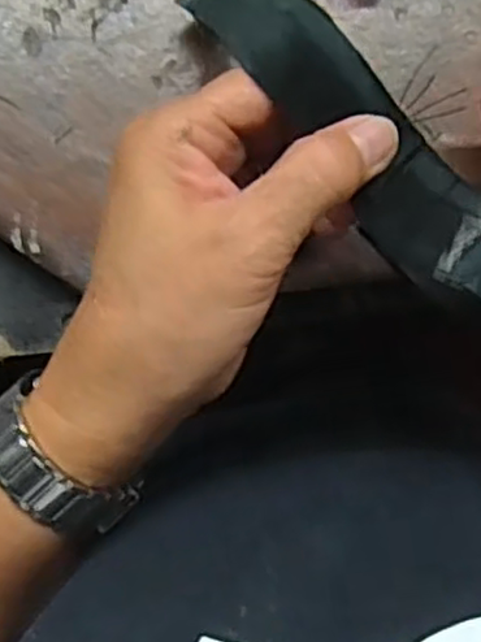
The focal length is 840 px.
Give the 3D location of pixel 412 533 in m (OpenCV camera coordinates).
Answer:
(0.054, 0.066, 0.262)

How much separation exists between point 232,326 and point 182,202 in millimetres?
38

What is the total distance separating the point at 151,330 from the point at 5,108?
0.120 meters

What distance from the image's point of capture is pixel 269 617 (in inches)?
9.14

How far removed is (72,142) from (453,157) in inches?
5.57

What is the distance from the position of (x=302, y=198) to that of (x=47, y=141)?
11.8 centimetres

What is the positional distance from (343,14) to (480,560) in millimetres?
201

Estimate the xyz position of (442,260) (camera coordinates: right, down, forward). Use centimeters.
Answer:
(6.2, -1.8, 25.1)

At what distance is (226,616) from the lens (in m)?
0.229

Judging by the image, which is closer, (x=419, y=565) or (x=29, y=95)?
(x=419, y=565)

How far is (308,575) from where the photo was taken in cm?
24.6

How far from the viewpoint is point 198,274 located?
8.95 inches

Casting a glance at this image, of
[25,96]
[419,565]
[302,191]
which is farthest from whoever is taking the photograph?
[25,96]

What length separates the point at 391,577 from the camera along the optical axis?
245mm

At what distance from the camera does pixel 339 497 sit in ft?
0.934

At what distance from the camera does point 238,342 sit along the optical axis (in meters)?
0.234

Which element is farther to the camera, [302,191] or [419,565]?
[419,565]

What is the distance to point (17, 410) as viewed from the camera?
253 mm

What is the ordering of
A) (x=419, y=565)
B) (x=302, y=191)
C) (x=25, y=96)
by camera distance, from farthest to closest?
(x=25, y=96) > (x=419, y=565) > (x=302, y=191)

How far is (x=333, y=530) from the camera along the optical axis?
265mm

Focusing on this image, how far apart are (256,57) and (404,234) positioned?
2.70 inches

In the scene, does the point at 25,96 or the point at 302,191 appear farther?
the point at 25,96

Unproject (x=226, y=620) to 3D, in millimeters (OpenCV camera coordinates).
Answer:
(-3, 80, 228)
